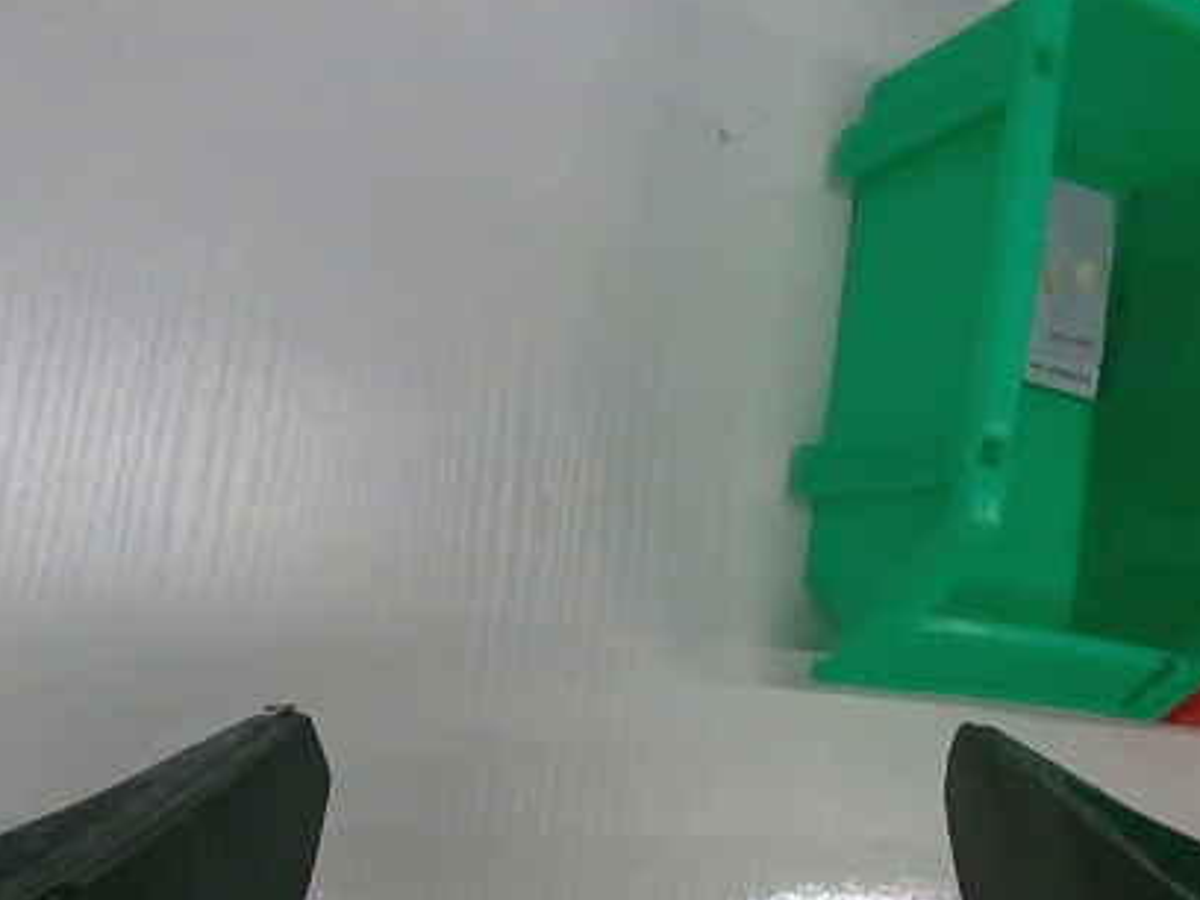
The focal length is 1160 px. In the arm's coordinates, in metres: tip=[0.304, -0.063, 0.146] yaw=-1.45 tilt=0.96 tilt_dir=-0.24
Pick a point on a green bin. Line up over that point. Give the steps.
Green bin: pixel (1027, 542)
Where the gripper would land: (397, 659)
Error right in the image ~ 0.190 m
Error up in the image ~ 0.030 m
Image right, in the arm's axes = (cos(yaw), sin(yaw)) = (cos(-1.45), sin(-1.45)) = (0.121, -0.993)
Image up, in the arm's axes = (-sin(yaw), cos(yaw)) = (0.993, 0.121)
Move = error right * image right + error up * image up = 0.190 * (0.121, -0.993) + 0.030 * (0.993, 0.121) = (0.053, -0.185) m
New position = tip + move = (0.304, -0.063) + (0.053, -0.185) = (0.357, -0.248) m
Length of the move = sqrt(0.053**2 + (-0.185)**2) = 0.192 m
Lined up before moving (within 0.02 m)? 0.192 >= 0.02, so no
